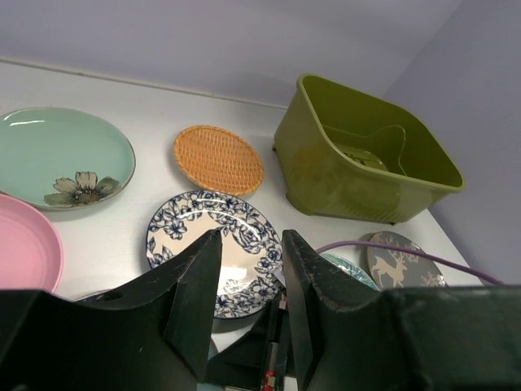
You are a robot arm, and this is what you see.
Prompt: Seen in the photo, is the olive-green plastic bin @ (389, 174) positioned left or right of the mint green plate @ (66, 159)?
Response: right

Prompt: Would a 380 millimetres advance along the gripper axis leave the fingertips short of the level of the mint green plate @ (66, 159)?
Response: no

